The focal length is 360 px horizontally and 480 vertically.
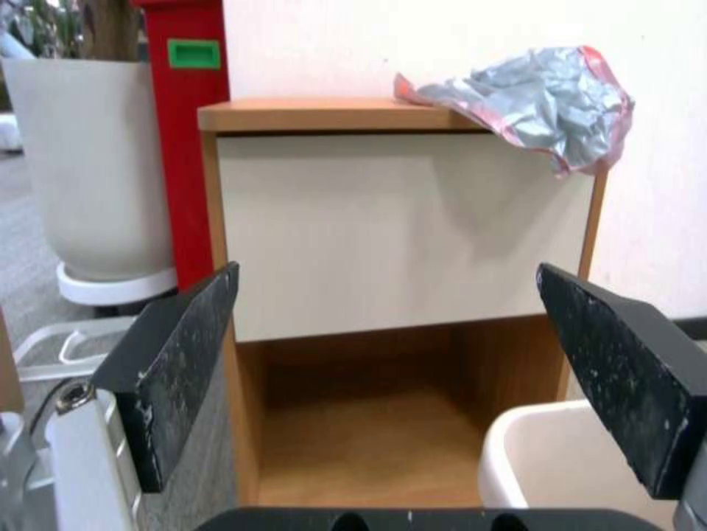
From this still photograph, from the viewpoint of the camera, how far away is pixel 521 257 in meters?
0.366

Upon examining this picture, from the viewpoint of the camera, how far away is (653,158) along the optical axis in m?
0.770

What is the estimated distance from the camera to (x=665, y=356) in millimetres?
75

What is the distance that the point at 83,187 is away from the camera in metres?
0.812

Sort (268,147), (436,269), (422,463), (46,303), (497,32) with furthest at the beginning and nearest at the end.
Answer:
(46,303)
(497,32)
(422,463)
(436,269)
(268,147)

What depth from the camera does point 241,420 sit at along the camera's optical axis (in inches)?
15.00

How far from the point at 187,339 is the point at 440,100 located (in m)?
0.277

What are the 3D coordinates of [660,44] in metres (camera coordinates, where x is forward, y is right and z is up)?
(0.702, 0.601, 0.326)

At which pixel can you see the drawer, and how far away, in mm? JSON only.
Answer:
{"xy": [405, 228], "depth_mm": 339}

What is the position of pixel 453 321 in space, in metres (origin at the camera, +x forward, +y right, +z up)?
(0.377, 0.103, -0.043)

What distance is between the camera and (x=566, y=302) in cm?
10.6

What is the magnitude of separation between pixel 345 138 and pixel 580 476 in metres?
0.291

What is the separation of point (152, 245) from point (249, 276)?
71.8 cm

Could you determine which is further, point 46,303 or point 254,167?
point 46,303

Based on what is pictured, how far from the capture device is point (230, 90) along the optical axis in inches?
23.63

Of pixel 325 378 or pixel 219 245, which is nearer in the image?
pixel 219 245

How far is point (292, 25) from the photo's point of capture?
0.591m

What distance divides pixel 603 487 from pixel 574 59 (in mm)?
290
